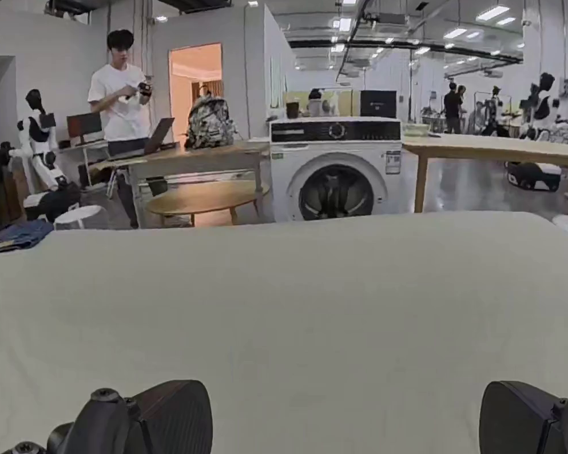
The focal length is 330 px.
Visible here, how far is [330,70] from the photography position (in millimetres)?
7498

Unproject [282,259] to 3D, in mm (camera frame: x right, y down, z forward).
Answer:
(-3, 73, 742)

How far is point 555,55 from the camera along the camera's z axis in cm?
409.5

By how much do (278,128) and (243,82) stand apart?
5.182 m

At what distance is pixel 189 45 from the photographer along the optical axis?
5751 millimetres

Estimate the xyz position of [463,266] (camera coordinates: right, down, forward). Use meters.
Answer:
(0.379, 0.085, 0.616)

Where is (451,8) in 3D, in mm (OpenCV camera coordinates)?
(3939, -5658, 6270)

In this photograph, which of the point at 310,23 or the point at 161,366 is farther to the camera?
the point at 310,23

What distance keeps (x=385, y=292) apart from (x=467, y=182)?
4295mm

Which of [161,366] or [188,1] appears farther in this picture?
[188,1]

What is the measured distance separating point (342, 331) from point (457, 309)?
20.4 cm

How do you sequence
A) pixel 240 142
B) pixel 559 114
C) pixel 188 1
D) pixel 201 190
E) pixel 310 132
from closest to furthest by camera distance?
pixel 310 132, pixel 240 142, pixel 201 190, pixel 559 114, pixel 188 1

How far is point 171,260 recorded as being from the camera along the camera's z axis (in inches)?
30.58

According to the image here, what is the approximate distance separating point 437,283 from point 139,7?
6.989 meters

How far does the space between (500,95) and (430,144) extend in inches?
230.57

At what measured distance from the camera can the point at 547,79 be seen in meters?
2.857

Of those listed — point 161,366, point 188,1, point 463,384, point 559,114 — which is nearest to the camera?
point 463,384

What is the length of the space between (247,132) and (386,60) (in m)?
3.926

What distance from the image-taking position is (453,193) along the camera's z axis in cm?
365.1

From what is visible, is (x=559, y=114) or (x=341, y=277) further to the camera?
(x=559, y=114)

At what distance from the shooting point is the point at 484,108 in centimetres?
567.4

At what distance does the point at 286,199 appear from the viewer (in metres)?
1.498

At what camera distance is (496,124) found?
5.372 meters
